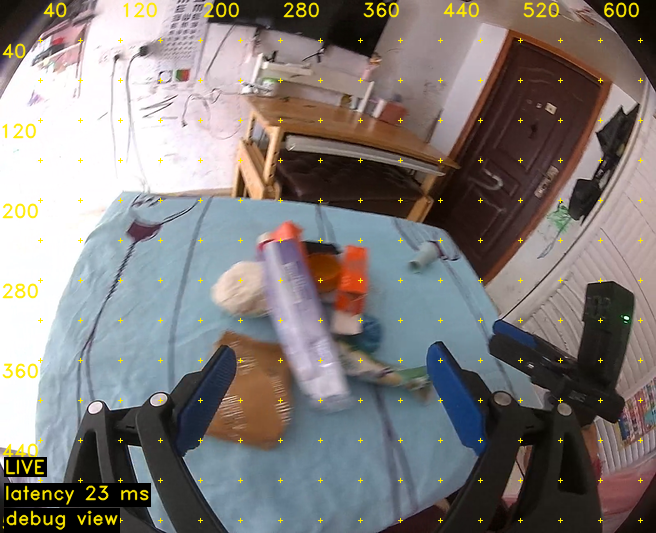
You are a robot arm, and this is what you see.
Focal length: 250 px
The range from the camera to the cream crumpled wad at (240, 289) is 194 mm.
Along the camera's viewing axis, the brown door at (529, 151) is 1157 mm out.
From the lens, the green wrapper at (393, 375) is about 184 mm away.
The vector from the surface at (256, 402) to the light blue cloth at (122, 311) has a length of 149 mm.
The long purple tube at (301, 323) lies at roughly 170 mm from the camera.
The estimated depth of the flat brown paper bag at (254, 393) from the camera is 152 mm.
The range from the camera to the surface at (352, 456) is 155 mm.
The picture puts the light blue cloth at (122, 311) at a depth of 170 mm.
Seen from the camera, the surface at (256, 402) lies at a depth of 148 mm.
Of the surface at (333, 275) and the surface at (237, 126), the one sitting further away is the surface at (237, 126).
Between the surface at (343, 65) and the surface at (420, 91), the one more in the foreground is the surface at (343, 65).
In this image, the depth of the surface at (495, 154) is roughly 1397 mm.
